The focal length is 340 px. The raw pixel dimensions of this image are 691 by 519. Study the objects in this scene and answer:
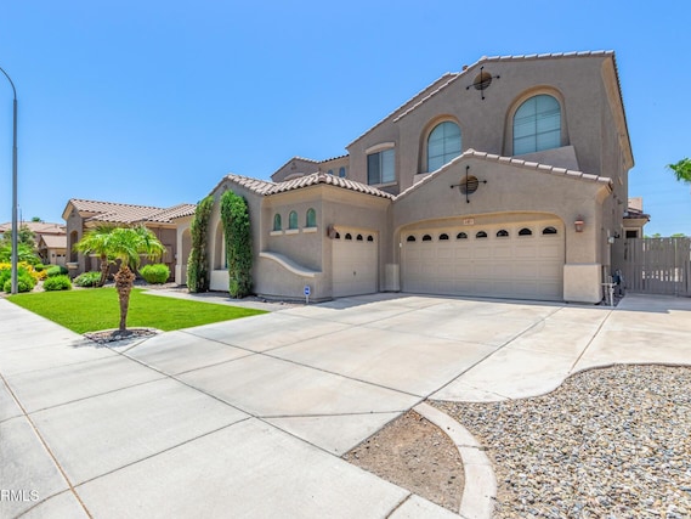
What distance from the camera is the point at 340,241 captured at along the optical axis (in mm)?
14061

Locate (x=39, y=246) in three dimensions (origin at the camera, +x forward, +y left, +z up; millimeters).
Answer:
(38097, 34673, 1529)

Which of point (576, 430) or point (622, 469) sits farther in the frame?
point (576, 430)

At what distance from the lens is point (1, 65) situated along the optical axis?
1579 centimetres

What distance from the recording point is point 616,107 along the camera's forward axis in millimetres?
17181

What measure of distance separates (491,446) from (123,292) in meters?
7.98

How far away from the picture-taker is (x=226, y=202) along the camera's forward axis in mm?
15264

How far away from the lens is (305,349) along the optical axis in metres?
6.59

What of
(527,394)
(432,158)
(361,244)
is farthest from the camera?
(432,158)

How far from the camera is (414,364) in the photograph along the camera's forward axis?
564 centimetres

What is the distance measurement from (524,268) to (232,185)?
13172 mm

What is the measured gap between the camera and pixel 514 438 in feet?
11.0

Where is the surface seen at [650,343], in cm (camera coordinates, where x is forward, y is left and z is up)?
(675, -595, -164)

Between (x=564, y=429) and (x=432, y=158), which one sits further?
(x=432, y=158)

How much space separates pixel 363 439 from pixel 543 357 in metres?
4.11

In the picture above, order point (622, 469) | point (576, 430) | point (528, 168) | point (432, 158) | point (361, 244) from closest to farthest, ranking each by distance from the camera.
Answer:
point (622, 469)
point (576, 430)
point (528, 168)
point (361, 244)
point (432, 158)

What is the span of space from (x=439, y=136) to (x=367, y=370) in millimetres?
15720

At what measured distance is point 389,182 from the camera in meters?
20.0

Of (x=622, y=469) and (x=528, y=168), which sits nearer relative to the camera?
(x=622, y=469)

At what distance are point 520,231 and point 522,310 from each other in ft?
12.9

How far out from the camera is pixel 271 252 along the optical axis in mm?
14863

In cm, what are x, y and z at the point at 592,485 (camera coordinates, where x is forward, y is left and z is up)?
(263, -188, -173)

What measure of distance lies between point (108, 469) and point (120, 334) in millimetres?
5788
